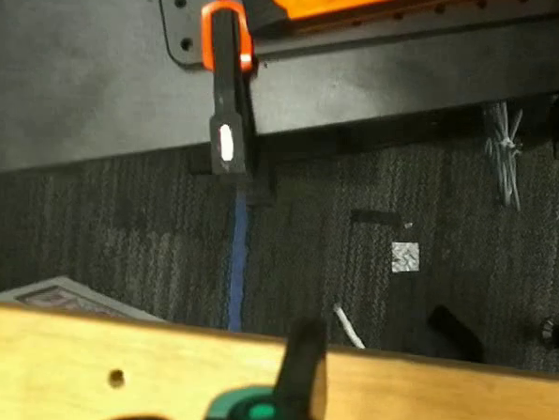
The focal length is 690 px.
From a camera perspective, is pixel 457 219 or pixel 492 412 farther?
pixel 457 219

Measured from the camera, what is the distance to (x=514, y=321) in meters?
1.202

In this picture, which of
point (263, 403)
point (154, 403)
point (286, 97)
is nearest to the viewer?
point (263, 403)

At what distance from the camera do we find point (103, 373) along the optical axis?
1.117ft

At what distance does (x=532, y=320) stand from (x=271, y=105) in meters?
0.935

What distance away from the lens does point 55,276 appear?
1.309m

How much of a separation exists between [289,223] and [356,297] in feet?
0.599

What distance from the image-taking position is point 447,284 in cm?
122.1

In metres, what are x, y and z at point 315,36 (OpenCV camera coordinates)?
(0.023, -0.104, 0.422)

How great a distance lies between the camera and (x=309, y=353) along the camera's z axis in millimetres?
136

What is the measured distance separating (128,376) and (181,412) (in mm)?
31

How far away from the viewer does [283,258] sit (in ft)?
4.142

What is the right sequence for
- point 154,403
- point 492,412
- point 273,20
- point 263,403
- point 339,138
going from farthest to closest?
1. point 339,138
2. point 273,20
3. point 154,403
4. point 492,412
5. point 263,403

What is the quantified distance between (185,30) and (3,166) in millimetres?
141

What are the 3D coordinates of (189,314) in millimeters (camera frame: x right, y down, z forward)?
(-159, 190, 1276)

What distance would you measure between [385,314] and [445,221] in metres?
0.202

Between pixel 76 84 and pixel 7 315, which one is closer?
pixel 7 315

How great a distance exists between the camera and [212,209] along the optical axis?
128.3 cm

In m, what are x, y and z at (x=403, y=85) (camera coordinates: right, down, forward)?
(0.076, -0.076, 0.419)

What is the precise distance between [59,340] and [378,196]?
94.8 cm

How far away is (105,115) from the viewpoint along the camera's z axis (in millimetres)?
447

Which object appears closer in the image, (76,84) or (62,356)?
(62,356)

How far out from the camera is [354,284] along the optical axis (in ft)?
4.082
